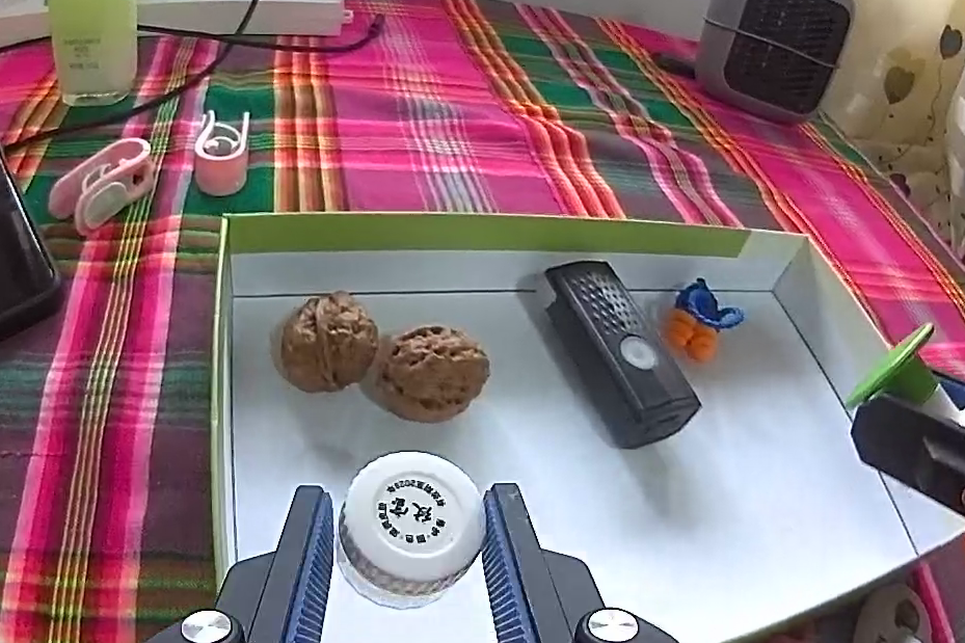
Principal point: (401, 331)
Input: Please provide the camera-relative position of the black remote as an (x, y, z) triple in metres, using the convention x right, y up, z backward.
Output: 0.069, -0.014, -0.180
